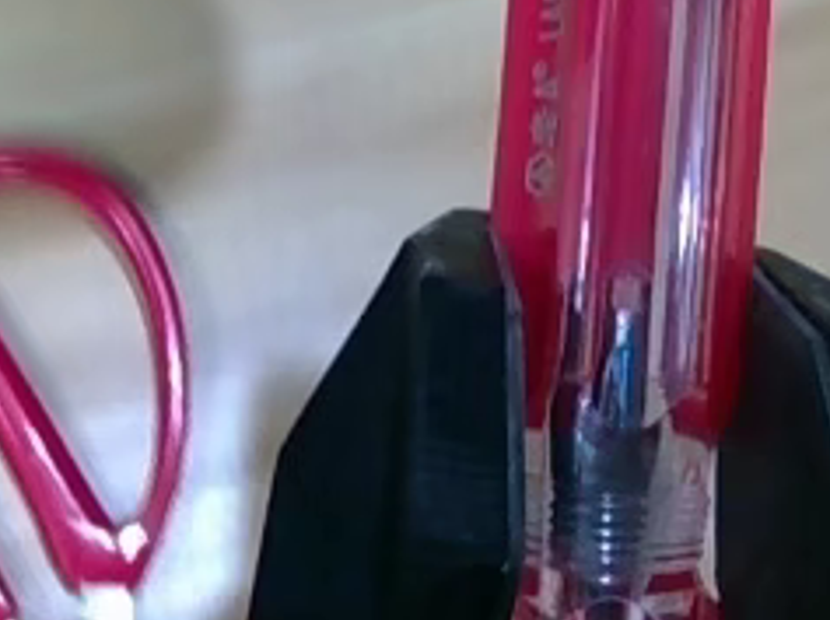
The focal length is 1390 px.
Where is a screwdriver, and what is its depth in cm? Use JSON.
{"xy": [663, 138], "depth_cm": 11.9}
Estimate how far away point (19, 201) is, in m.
0.28
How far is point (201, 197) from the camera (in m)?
0.29
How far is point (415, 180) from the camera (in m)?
0.30
